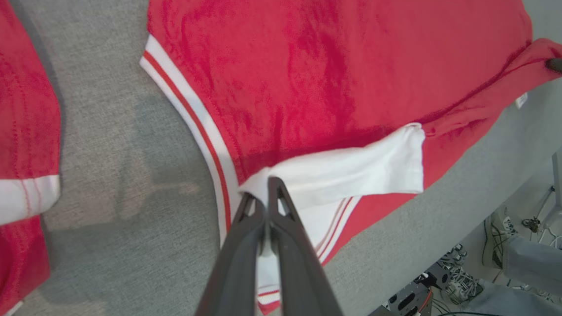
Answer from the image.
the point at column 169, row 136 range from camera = 14.2 cm
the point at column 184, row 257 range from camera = 15.0 cm
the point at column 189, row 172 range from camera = 14.9 cm
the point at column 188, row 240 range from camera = 15.1 cm
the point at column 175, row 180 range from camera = 14.5 cm
